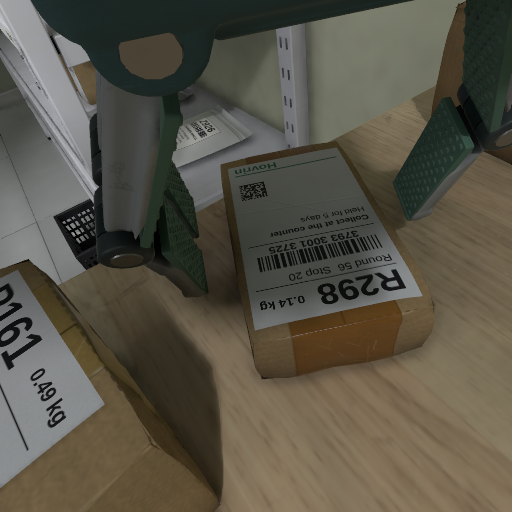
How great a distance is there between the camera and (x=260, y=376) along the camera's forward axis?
190mm

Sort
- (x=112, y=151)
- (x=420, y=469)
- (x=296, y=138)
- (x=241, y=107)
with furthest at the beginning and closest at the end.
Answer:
(x=241, y=107)
(x=296, y=138)
(x=420, y=469)
(x=112, y=151)

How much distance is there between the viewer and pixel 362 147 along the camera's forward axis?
0.320 meters

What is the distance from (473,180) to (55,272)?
4.970 feet

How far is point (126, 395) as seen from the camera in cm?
10.4

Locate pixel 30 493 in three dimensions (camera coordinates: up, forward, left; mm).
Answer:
(-57, 89, 54)

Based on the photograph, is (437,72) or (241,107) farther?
(241,107)

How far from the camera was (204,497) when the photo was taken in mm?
132

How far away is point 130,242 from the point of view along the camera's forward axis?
0.128m

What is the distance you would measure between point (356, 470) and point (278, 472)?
0.033 meters

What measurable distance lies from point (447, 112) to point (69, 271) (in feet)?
5.001

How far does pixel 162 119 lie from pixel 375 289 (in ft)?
0.412

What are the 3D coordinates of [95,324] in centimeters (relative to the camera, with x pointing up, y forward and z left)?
(-4.2, 22.8, 9.9)

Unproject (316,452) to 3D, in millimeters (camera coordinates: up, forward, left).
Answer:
(-86, 163, -26)

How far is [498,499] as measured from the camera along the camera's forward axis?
14.3 cm

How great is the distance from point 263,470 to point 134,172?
5.33 inches

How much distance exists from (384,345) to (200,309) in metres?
0.107

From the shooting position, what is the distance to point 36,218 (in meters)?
1.721

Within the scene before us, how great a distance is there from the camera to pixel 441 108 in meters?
0.156

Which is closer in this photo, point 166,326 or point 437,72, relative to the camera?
point 166,326

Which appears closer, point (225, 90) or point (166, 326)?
point (166, 326)

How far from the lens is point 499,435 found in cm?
15.7

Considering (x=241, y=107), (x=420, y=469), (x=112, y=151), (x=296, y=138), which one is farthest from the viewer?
(x=241, y=107)
